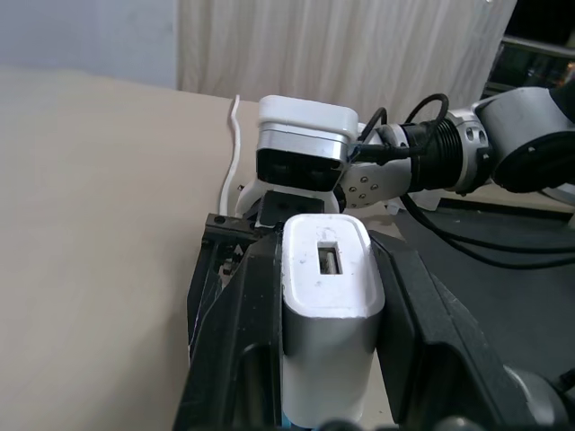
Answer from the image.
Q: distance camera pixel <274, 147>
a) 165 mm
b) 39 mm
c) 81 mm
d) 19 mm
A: a
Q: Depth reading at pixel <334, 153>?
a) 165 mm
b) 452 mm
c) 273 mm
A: a
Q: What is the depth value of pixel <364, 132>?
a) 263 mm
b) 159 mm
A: a
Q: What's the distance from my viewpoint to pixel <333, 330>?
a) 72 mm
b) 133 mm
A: a
